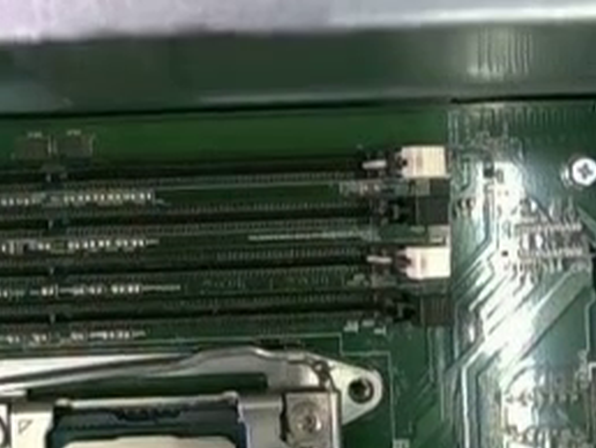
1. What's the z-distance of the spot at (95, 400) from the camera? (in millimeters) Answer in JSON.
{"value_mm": 197}
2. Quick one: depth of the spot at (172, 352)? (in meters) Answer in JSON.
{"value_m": 0.203}
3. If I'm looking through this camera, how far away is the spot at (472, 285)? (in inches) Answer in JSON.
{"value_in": 8.4}
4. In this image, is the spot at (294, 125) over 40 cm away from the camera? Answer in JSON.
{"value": false}
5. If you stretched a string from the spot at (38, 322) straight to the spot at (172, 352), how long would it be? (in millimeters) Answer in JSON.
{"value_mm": 30}
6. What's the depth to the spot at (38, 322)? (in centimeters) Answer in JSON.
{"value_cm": 19.9}
